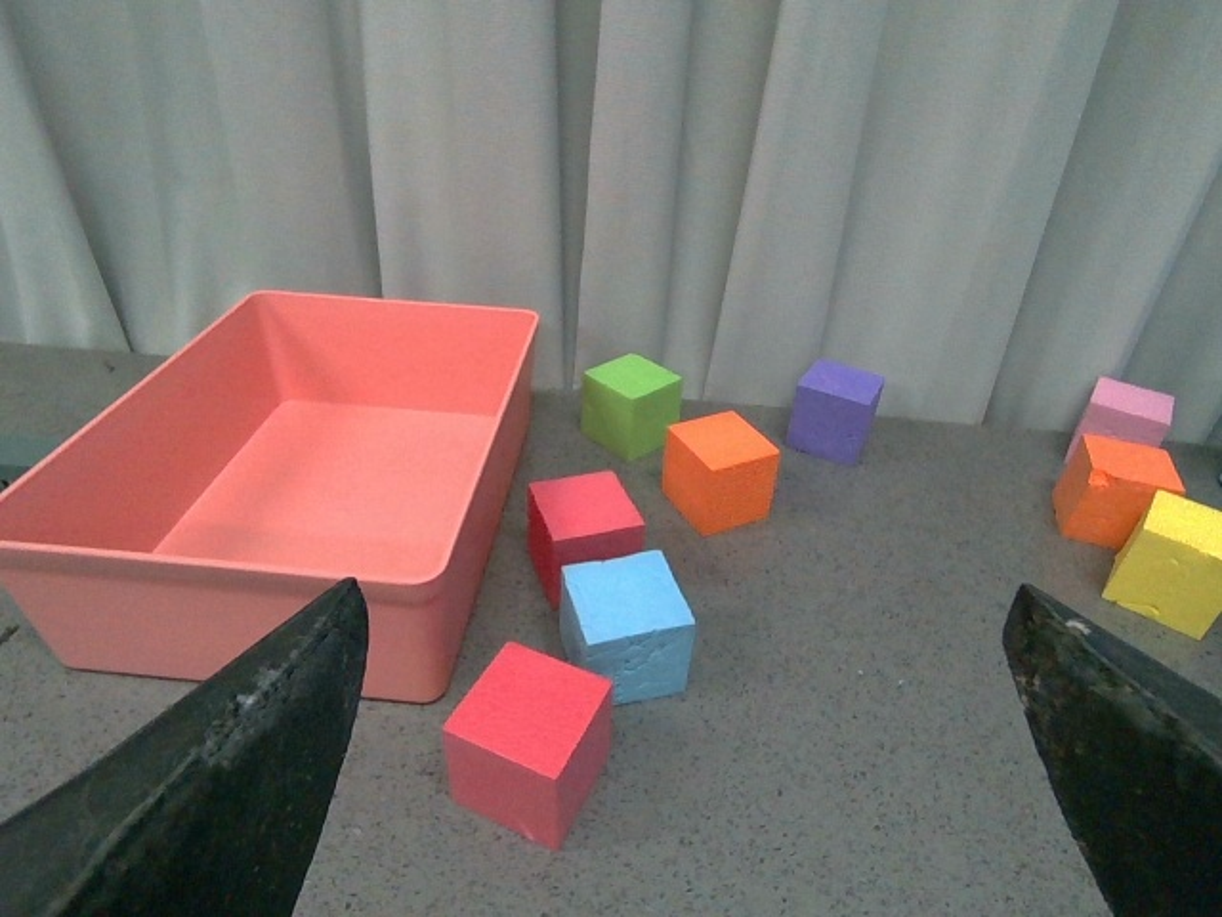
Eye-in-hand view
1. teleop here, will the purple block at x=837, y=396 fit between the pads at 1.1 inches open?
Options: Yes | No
No
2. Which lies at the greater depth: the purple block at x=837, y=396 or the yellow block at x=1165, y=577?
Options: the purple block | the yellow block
the purple block
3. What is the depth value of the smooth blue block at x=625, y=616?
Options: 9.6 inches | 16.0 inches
16.0 inches
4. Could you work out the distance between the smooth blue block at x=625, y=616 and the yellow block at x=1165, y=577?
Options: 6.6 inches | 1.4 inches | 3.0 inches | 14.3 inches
14.3 inches
